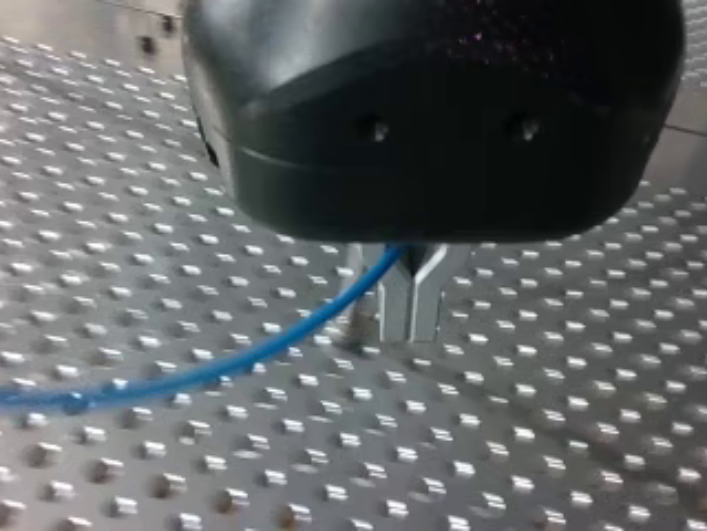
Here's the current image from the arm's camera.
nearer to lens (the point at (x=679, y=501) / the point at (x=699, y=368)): the point at (x=679, y=501)
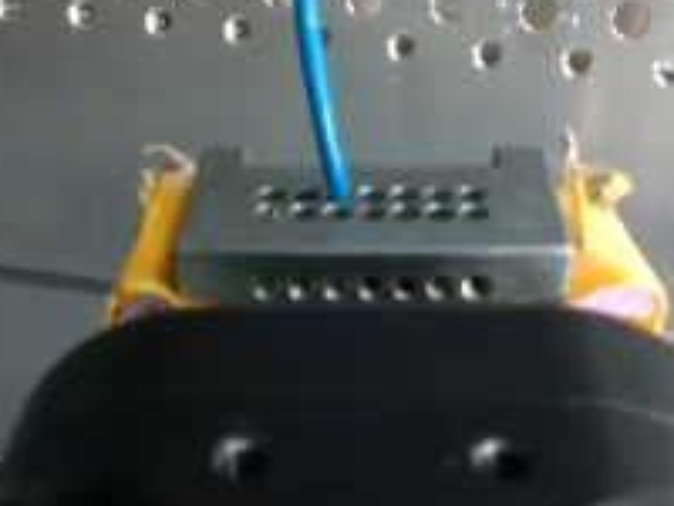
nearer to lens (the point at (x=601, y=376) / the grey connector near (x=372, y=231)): the point at (x=601, y=376)
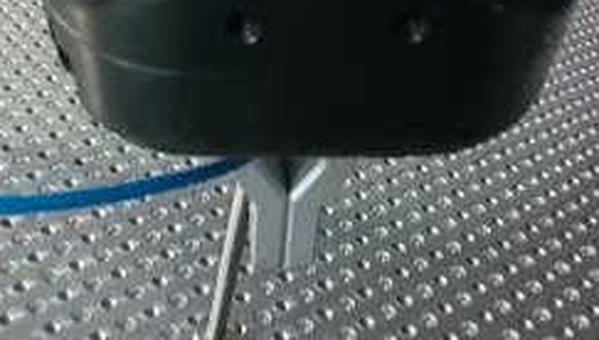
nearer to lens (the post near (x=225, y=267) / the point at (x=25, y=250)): the post near (x=225, y=267)
